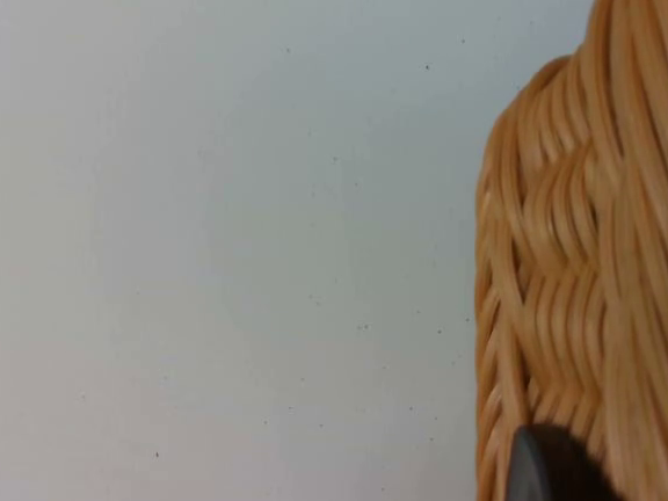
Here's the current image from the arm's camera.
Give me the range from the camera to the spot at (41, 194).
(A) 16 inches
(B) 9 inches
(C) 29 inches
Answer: (B)
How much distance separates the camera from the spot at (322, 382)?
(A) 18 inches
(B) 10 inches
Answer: (B)
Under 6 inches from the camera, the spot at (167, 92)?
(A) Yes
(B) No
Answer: (B)
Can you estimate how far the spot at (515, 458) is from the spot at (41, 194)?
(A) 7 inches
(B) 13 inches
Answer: (A)
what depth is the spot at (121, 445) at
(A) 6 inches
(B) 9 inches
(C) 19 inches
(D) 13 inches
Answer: (B)
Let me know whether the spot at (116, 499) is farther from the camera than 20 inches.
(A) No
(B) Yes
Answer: (A)
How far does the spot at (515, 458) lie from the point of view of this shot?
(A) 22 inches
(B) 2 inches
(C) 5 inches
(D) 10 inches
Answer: (C)
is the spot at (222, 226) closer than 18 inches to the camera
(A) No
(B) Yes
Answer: (B)
